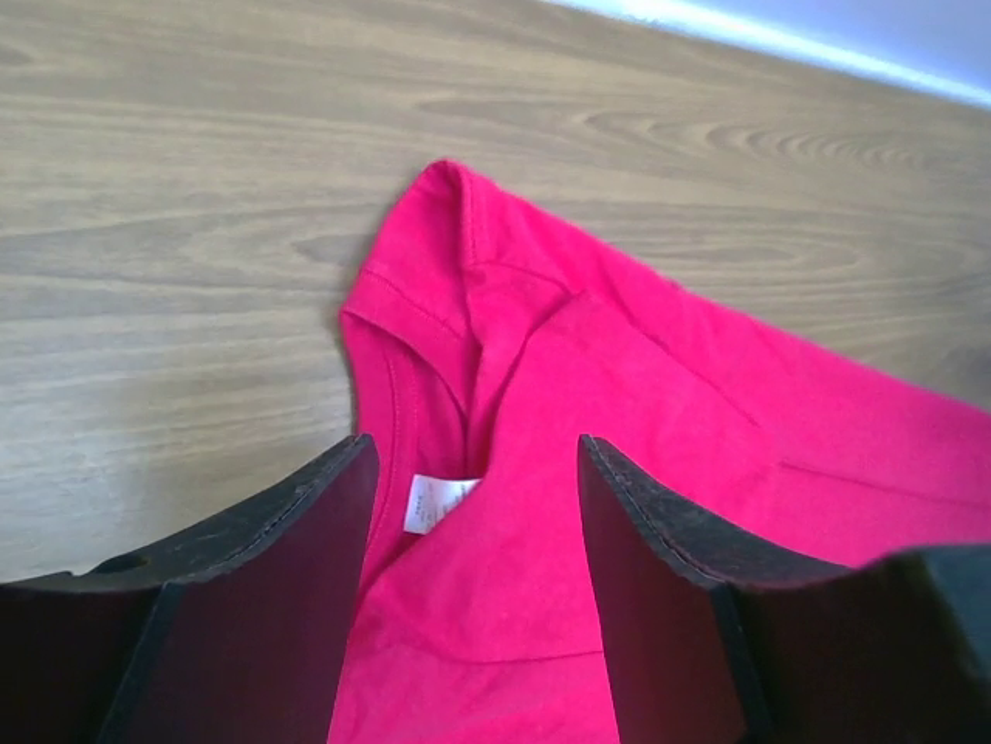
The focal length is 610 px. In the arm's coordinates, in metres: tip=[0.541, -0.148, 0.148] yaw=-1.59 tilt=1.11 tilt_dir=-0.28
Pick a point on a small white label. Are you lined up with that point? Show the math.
Small white label: at (435, 496)
Spot straight below the gripper: (355, 459)
Offset right in the image ≈ 0.033 m
Offset up in the image ≈ -0.016 m
Image right, in the arm's axes = (cos(yaw), sin(yaw)) = (cos(-1.59), sin(-1.59)) = (-0.019, -1.000)
Image up, in the arm's axes = (-sin(yaw), cos(yaw)) = (1.000, -0.019)
Move = offset right × image right + offset up × image up = 0.033 × (-0.019, -1.000) + (-0.016) × (1.000, -0.019) = (-0.017, -0.033) m
Target = tip + move = (0.541, -0.148) + (-0.017, -0.033) = (0.524, -0.181) m
Distance to move = √((-0.017)² + (-0.033)²) = 0.037 m
Lined up (within 0.02 m)? 0.037 ≥ 0.02, so no
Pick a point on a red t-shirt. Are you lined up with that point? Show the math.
Red t-shirt: at (504, 337)
Spot straight below the gripper: (355, 459)
Offset right in the image ≈ 0.064 m
Offset up in the image ≈ 0.055 m
Image right, in the arm's axes = (cos(yaw), sin(yaw)) = (cos(-1.59), sin(-1.59)) = (-0.019, -1.000)
Image up, in the arm's axes = (-sin(yaw), cos(yaw)) = (1.000, -0.019)
Move = offset right × image right + offset up × image up = 0.064 × (-0.019, -1.000) + 0.055 × (1.000, -0.019) = (0.054, -0.065) m
Target = tip + move = (0.541, -0.148) + (0.054, -0.065) = (0.595, -0.213) m
Distance to move = √(0.054² + (-0.065)²) = 0.085 m
Lined up (within 0.02 m)? 0.085 ≥ 0.02, so no
